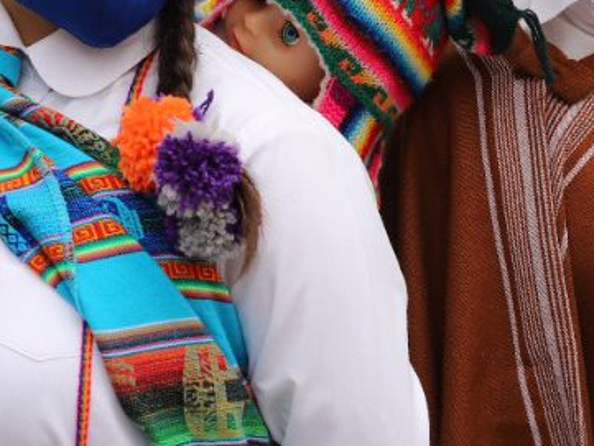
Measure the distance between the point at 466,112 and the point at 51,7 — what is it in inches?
21.7

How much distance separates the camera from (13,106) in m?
1.56

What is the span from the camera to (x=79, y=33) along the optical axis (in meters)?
1.61

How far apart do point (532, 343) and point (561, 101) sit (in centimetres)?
29

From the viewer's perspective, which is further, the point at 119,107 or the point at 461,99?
the point at 461,99

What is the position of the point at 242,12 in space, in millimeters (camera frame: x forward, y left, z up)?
(1793, 61, 239)

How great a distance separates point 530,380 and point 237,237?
531 mm

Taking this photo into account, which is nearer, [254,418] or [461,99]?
[254,418]

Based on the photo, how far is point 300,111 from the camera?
1561 millimetres

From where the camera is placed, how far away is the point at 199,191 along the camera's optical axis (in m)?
1.43

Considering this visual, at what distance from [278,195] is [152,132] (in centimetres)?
13

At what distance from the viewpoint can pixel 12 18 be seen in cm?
168

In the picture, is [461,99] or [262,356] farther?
[461,99]

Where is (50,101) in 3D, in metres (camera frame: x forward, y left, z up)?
(1.63, 0.25, 0.13)

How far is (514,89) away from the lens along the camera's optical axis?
1.89 meters

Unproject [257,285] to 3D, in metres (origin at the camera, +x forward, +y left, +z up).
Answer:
(1.53, 0.04, -0.06)

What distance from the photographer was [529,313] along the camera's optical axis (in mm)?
1853

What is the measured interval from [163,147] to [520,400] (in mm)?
644

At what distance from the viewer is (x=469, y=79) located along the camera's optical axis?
1912mm

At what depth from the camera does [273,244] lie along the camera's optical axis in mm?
1504

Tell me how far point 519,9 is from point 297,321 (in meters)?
0.53
